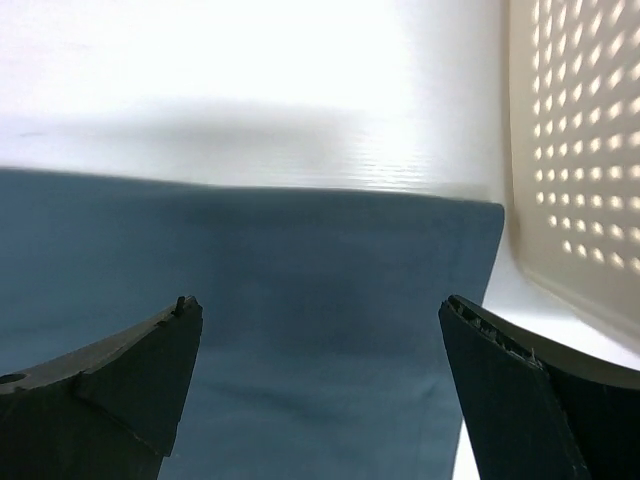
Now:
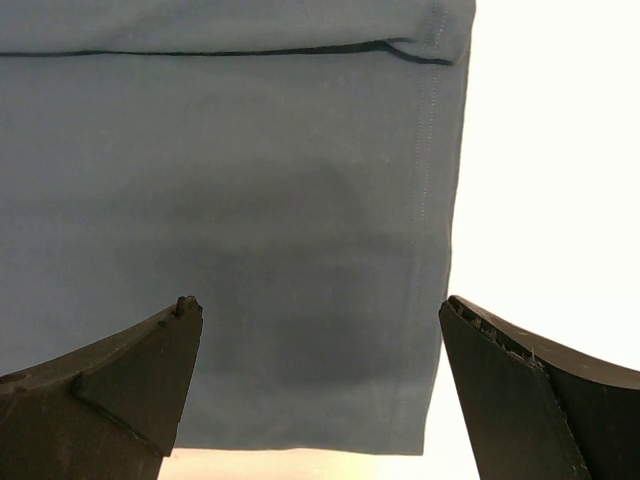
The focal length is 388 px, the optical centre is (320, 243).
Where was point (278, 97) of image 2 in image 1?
[302, 404]
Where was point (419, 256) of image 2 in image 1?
out of view
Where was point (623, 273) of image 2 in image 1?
out of view
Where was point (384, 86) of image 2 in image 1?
[393, 400]
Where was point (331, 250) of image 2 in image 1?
out of view
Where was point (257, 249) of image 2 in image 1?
out of view
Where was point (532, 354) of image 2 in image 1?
on the gripper
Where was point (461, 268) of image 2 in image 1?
out of view
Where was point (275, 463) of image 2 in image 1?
out of view
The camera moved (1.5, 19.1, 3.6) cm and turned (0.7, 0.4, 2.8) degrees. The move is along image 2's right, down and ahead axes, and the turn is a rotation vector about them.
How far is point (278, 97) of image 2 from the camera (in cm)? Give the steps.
In image 1: (302, 404)
Lens distortion: small
With the camera's turn undone = (302, 404) rotated by (-0.7, -0.4, -2.8) degrees = (307, 410)
Disparity in y = 410 - 97 = 313 px
Pixels from centre = 410 - 243 = 167 px
Depth = (focal length * move down - pixels from centre * move ahead) / disparity = (388 * 19.1 - 167 * 3.6) / 313 = (7410.8 - 601.2) / 313 = 6809.6 / 313 = 21.8 cm
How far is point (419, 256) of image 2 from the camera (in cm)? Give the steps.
In image 1: out of view, so can't triangulate
Estimated depth ~ 22.8 cm
